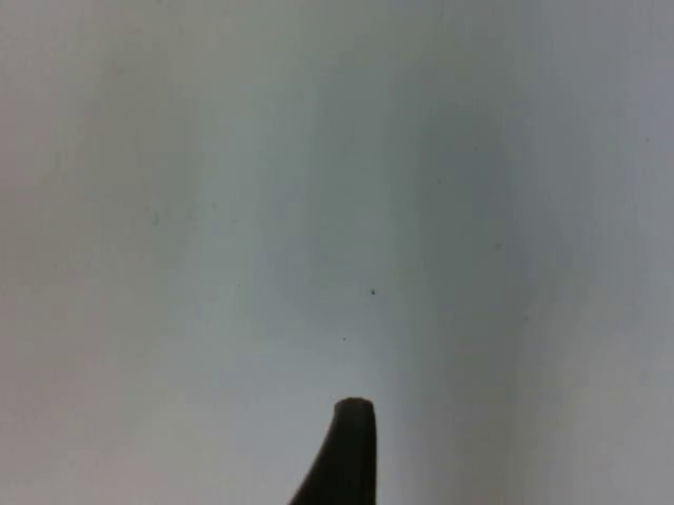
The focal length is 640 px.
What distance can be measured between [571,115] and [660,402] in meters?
0.14

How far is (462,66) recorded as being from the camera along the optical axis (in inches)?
12.60

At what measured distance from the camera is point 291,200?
32.2 cm

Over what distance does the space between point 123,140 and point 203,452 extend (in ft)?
0.53

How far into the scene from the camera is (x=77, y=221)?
0.33 metres

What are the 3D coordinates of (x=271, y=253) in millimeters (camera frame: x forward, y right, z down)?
(321, -32, -9)

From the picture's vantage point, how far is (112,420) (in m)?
0.32

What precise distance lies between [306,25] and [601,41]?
145 millimetres

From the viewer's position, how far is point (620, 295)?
312 mm

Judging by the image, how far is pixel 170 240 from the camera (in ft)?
1.06

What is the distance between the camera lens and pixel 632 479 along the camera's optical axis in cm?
30.9

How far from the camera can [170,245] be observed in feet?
1.06

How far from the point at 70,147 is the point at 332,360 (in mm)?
171

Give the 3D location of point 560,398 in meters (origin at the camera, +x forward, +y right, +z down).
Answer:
(0.312, 0.109, 0.062)

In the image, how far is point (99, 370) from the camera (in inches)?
12.72

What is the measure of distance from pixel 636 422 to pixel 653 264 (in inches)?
3.00

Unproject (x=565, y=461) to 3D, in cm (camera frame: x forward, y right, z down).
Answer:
(31.1, 11.0, 9.2)

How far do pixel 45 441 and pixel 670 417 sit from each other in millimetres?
305
